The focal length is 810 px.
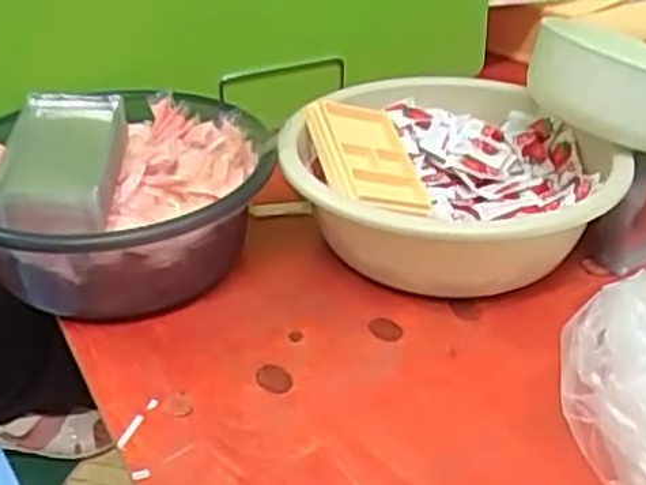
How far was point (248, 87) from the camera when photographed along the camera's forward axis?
2.908 feet

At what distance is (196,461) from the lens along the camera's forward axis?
0.513 m

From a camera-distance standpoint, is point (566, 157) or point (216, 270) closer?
point (216, 270)

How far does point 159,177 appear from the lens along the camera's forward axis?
0.679 m

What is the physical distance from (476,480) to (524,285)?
0.200 m

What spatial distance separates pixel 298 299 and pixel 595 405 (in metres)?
0.261

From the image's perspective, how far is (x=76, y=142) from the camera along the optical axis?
72.8 cm

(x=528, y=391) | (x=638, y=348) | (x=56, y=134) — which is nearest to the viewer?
(x=638, y=348)

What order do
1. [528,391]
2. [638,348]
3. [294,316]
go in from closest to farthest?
[638,348] → [528,391] → [294,316]

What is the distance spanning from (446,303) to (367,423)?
0.488 feet

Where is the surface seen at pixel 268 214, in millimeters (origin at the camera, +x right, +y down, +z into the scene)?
(-52, -27, 773)

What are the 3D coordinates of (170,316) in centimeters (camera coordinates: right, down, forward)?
(-12.0, 5.8, 63.7)

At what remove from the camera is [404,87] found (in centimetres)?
77.8

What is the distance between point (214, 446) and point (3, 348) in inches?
28.27

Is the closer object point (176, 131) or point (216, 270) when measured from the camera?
point (216, 270)

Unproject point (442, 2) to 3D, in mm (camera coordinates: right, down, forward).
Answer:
(123, -247, 832)

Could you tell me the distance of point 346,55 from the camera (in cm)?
85.4

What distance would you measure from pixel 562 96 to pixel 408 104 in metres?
0.152

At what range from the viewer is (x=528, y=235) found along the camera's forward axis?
58.7 cm

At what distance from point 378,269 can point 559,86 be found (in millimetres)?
231

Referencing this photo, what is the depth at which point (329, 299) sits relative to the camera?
0.660 meters

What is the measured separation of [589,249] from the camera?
0.691m

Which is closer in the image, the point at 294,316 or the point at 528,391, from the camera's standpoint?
the point at 528,391
